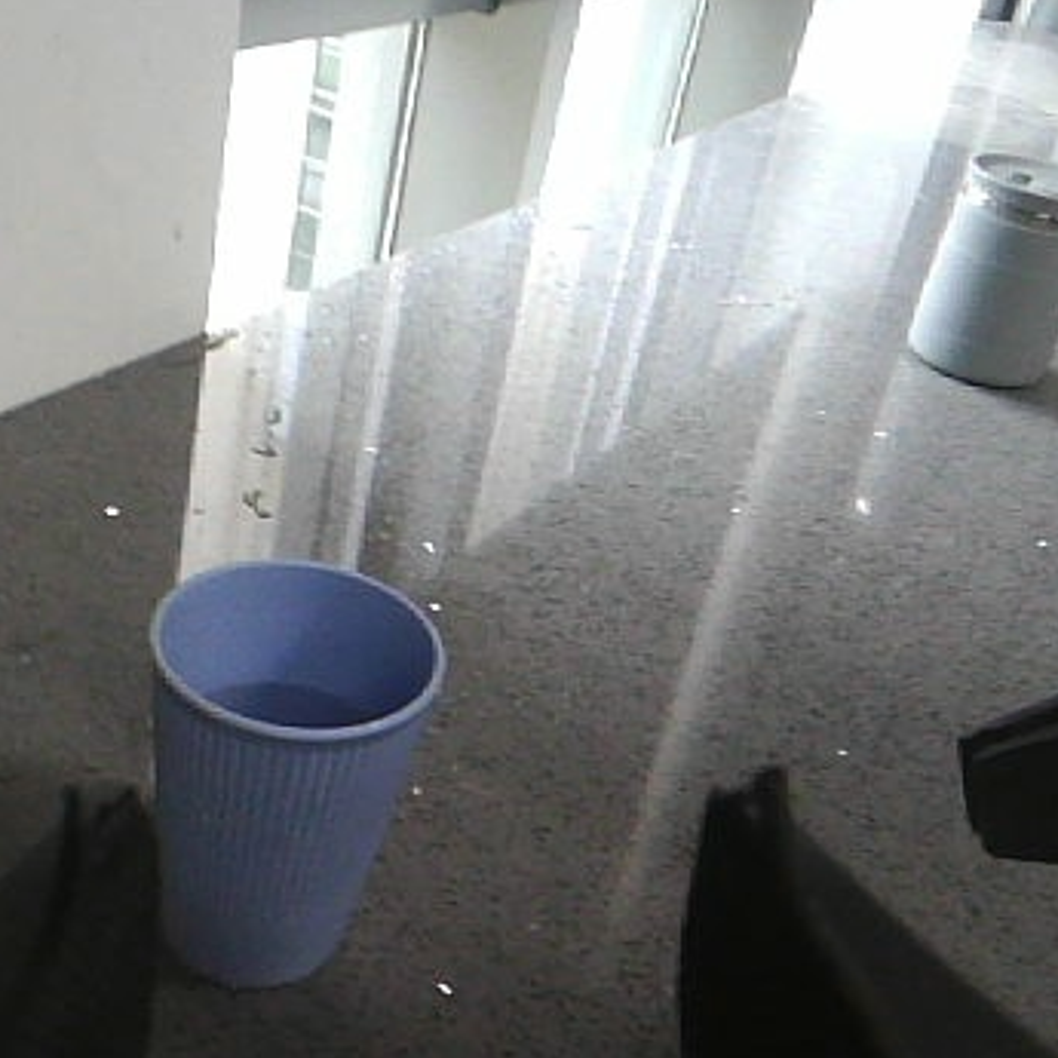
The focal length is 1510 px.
Calculate the distance from the white lidded container seen at (1001, 262) to the light blue ribbed cup seen at (283, 774). (in millimeters) about 696mm
how long is the light blue ribbed cup seen at (283, 774) actually, not in the image
(in millimeters) about 121mm
Give me the range from the camera to the light blue ribbed cup seen at (283, 774). (in millimeters) about 392mm
Could you tell me the width of the light blue ribbed cup seen at (283, 774), in millimeters? about 72mm
